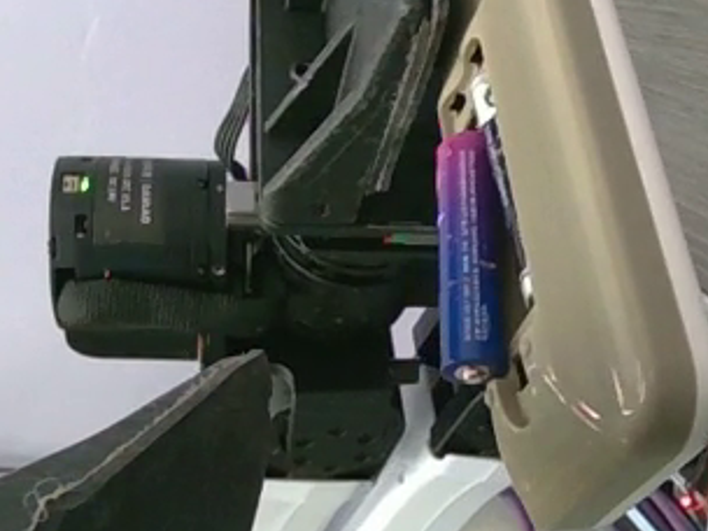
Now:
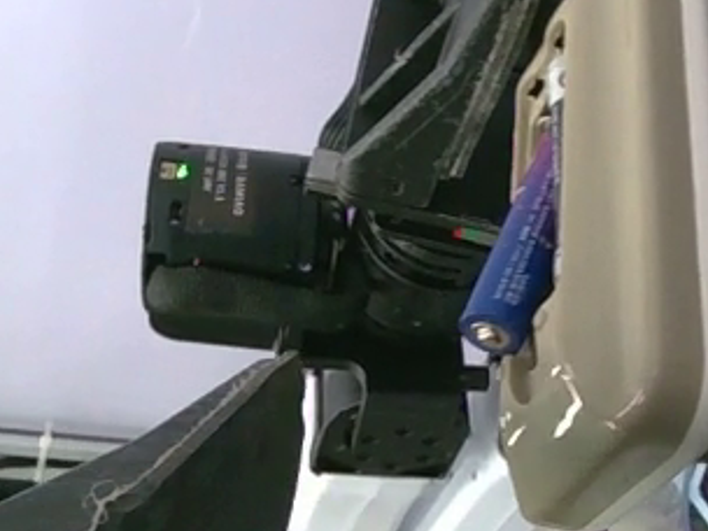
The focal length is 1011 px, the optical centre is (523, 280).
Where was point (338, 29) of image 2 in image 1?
[242, 41]
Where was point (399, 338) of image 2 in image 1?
[323, 337]
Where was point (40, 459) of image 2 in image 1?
out of view
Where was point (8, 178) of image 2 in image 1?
out of view
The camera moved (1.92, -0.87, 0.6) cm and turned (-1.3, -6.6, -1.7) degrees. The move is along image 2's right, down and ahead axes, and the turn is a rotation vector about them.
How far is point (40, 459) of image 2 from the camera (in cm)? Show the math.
In image 1: out of view, so can't triangulate
Estimated depth ≈ 68.6 cm
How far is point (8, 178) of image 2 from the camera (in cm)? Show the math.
In image 1: out of view, so can't triangulate
Estimated depth ≈ 63.5 cm
